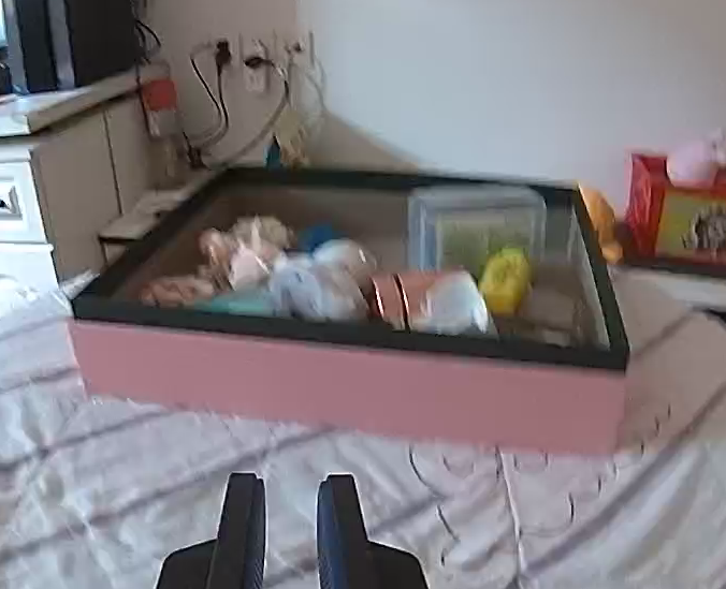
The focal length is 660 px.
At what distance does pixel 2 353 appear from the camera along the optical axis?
37.3 cm

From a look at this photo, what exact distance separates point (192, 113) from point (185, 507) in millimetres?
1419

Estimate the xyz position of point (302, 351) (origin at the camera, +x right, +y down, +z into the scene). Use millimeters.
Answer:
(-28, 27, 308)

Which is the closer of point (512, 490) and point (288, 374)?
point (512, 490)

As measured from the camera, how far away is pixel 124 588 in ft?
0.742

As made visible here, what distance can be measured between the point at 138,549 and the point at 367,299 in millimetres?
187

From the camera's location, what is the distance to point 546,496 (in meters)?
0.278

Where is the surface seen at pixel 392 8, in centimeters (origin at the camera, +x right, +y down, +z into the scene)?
(7.7, -63.3, 136.9)

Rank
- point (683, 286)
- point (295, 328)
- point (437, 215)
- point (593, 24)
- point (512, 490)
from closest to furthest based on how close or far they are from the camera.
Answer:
point (512, 490)
point (295, 328)
point (437, 215)
point (683, 286)
point (593, 24)

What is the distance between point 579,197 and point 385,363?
0.810 ft

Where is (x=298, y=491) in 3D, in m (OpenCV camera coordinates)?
(-0.028, 0.087, 0.282)

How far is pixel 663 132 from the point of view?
4.476ft

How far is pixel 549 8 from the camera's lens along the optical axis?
1.303m

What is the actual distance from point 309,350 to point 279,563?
0.335 ft

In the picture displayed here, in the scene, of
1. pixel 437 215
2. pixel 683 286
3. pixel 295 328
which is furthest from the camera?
pixel 683 286

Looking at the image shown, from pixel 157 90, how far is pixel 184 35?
16.6cm

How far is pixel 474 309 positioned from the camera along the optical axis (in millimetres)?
330

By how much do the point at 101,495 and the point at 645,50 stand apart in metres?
1.415

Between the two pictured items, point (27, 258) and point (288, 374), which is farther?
point (27, 258)

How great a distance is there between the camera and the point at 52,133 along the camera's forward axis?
113.6 cm

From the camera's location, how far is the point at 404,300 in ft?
1.150

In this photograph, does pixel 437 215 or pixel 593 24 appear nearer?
pixel 437 215

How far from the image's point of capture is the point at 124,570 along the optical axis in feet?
0.768
